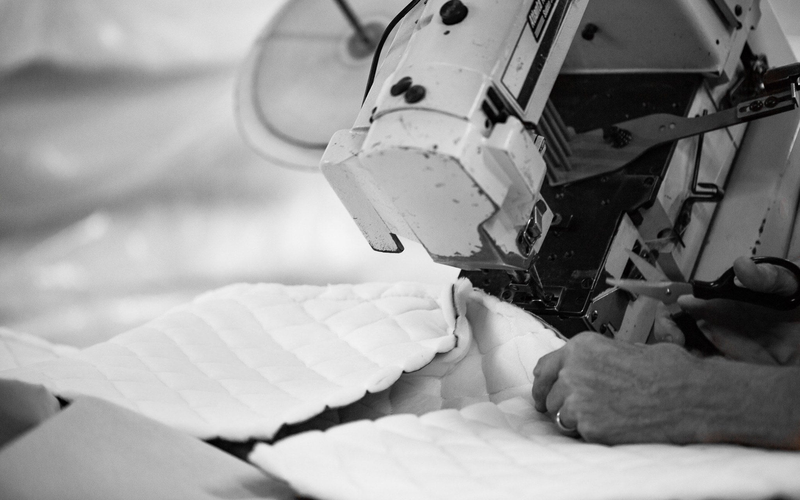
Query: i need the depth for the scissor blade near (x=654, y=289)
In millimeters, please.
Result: 766 millimeters.
